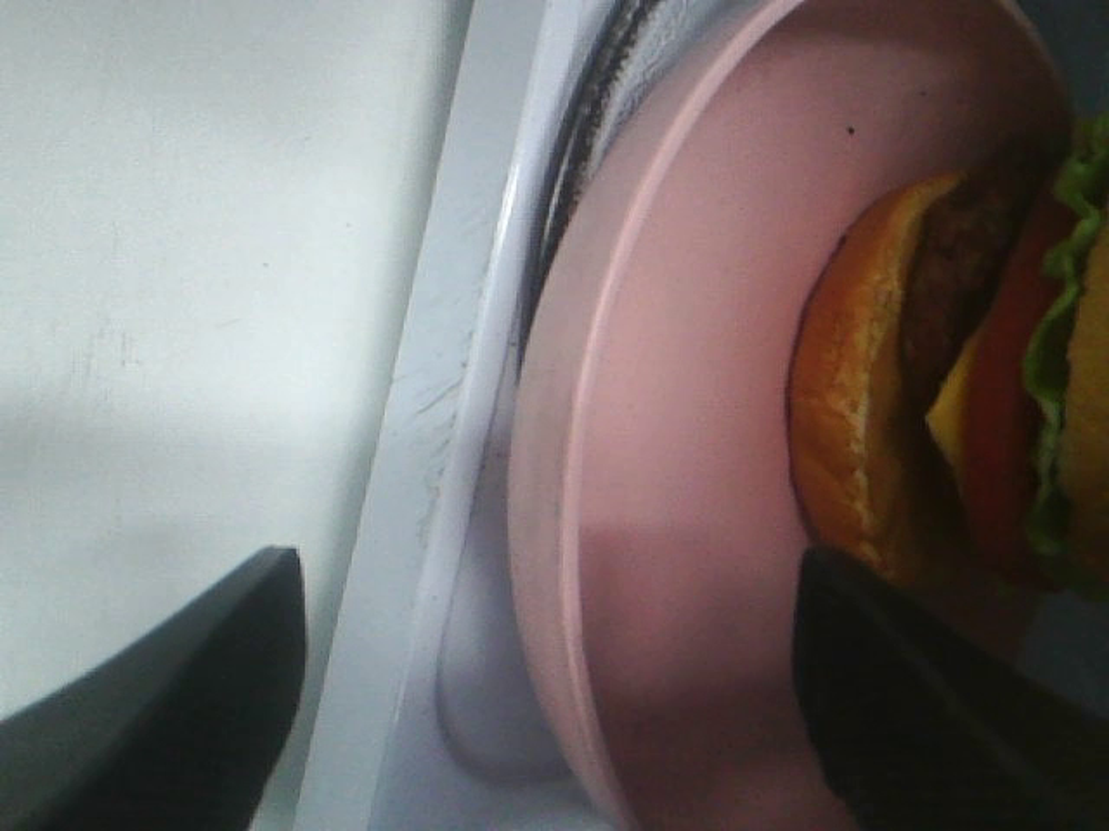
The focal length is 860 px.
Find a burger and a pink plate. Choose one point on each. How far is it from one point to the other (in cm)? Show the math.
Burger: pixel (948, 373), depth ≈ 17.6 cm
Pink plate: pixel (655, 528), depth ≈ 19.0 cm
Gap across the image ≈ 6.7 cm
Depth gap = 19.0 - 17.6 = 1.4 cm
Distance = sqrt(gap across the image^2 + depth gap^2) = sqrt(6.7^2 + 1.4^2) = 6.8 cm
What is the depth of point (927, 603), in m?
0.22
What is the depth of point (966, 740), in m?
0.08
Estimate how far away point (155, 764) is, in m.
0.07
